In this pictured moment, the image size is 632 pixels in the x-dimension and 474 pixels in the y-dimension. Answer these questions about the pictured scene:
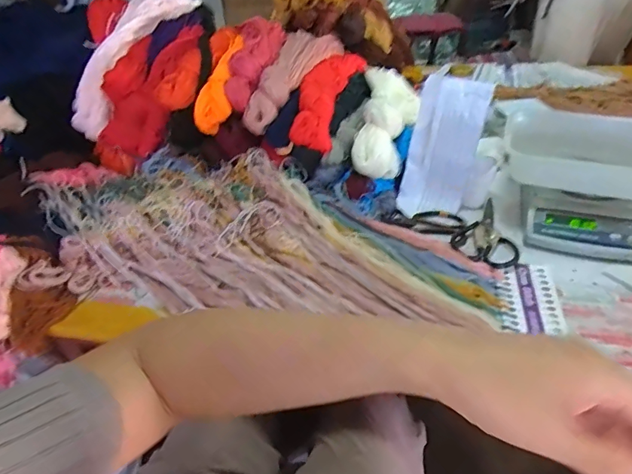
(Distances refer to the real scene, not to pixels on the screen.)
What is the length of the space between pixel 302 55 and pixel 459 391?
779 mm

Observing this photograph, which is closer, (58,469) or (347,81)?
(58,469)

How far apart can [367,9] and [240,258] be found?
0.815 m

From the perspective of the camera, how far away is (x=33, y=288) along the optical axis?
2.269 feet

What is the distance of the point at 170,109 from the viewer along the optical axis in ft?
2.737

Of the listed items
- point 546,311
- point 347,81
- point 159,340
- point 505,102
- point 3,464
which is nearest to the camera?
point 3,464

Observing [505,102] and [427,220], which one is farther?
[505,102]

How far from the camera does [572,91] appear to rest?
121.0 centimetres

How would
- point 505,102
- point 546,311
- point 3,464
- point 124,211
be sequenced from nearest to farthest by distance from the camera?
1. point 3,464
2. point 546,311
3. point 124,211
4. point 505,102

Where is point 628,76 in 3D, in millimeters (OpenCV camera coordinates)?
(921, -476, 1292)

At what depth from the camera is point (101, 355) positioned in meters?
0.313

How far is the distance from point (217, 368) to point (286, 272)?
0.377 meters

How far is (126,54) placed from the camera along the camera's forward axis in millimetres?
870

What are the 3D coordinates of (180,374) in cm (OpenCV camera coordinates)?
(-10.3, 10.4, 32.2)

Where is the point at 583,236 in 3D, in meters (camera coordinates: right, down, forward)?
(0.449, -0.002, 0.740)

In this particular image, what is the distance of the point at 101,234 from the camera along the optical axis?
2.468ft

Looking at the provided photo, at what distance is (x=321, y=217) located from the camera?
75.9 centimetres

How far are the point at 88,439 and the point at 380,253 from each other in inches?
20.50

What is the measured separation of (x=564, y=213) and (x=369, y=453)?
1.712ft

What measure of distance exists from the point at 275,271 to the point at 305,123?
279 mm

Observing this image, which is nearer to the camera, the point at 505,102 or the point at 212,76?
the point at 212,76

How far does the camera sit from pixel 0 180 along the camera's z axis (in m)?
0.785

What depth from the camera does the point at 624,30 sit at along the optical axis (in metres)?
1.418
